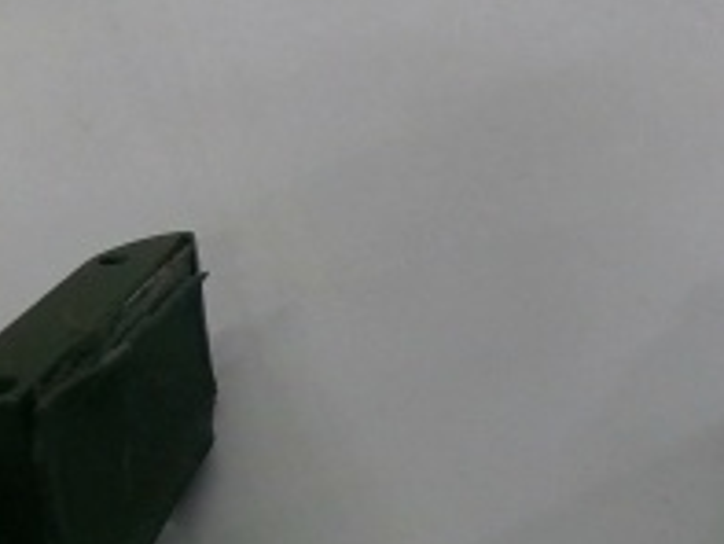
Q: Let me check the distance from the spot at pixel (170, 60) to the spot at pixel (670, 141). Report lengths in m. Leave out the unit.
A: 0.082
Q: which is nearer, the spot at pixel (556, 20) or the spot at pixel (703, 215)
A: spot at pixel (703, 215)
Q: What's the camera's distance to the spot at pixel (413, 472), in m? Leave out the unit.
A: 0.100
